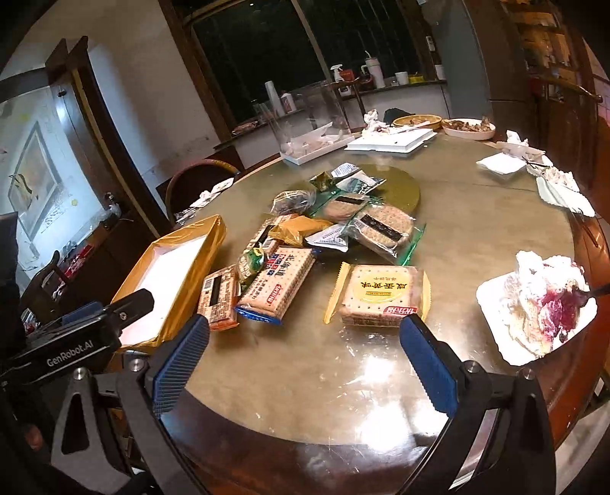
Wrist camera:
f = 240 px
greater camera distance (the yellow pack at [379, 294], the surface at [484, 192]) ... The surface at [484, 192].
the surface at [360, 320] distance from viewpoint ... 0.210 m.
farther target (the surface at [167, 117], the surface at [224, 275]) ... The surface at [167, 117].
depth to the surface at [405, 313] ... 0.186 m.
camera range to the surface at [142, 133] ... 1.365 m.
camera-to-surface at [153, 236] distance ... 1.445 m.
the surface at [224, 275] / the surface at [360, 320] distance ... 0.206 m.
